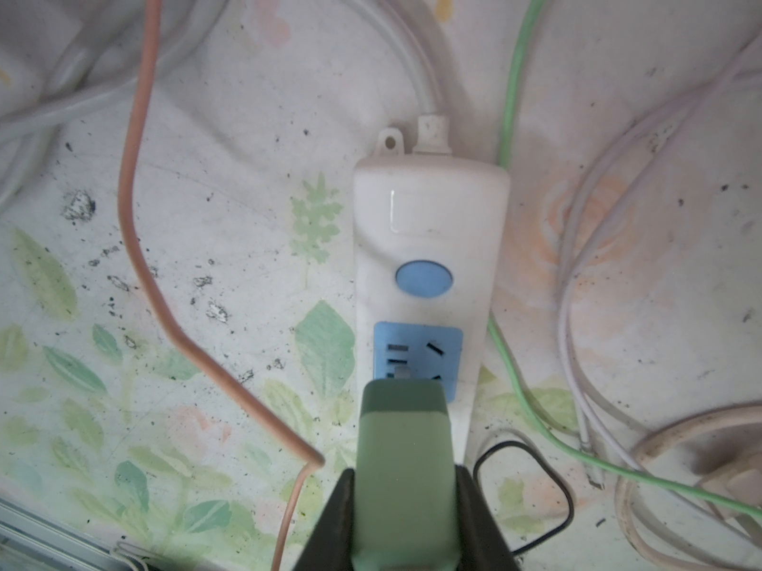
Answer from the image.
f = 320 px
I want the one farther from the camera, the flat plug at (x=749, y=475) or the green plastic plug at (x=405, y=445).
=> The flat plug
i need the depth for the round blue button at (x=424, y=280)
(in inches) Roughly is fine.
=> 4 inches
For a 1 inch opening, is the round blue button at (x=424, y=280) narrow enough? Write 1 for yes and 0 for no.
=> 1
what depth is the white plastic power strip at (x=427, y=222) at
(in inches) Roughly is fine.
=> 4 inches
